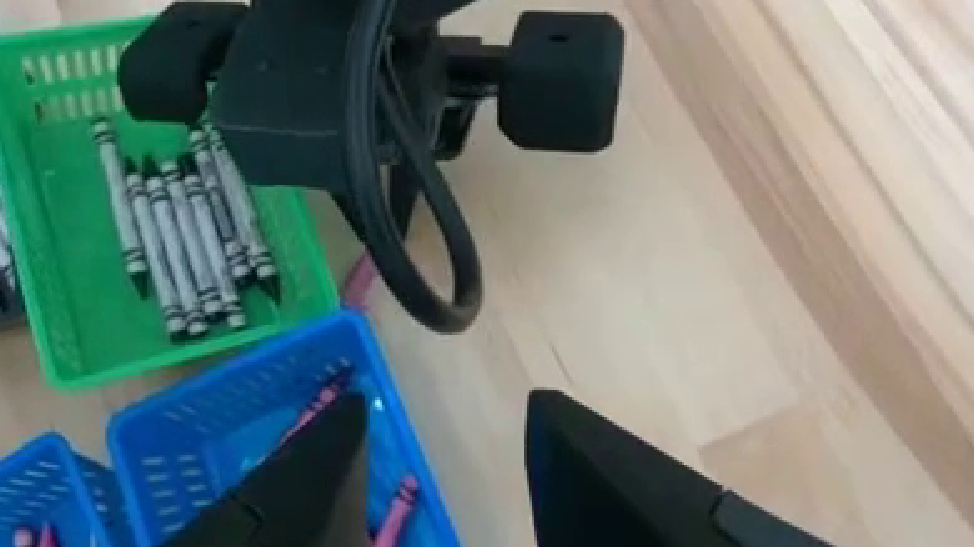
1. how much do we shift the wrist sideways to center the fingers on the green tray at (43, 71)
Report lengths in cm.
left 16.3 cm
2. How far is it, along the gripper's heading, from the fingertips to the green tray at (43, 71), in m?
around 0.281 m
